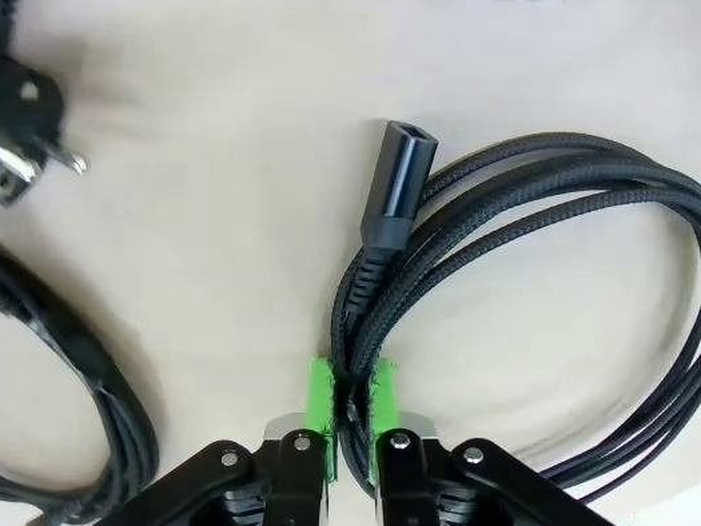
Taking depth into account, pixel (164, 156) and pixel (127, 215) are 0.9 in apart.
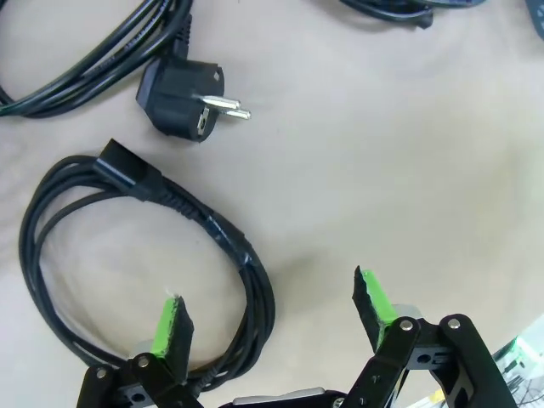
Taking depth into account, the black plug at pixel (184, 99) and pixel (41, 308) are 6.5 in apart.
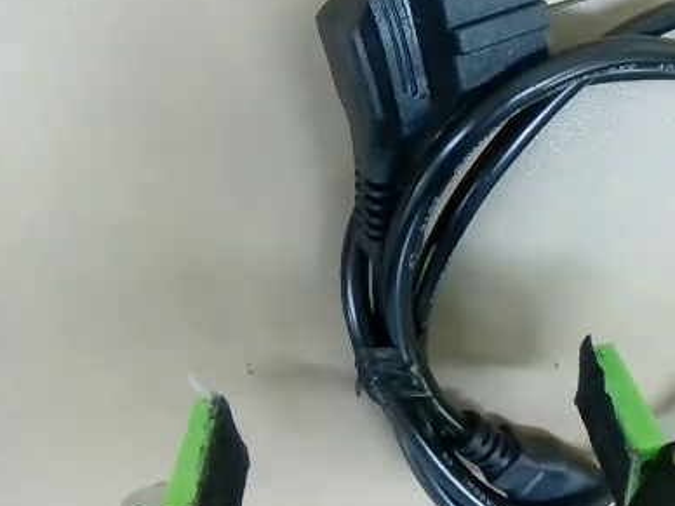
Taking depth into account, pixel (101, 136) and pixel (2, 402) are 3.6 in apart.
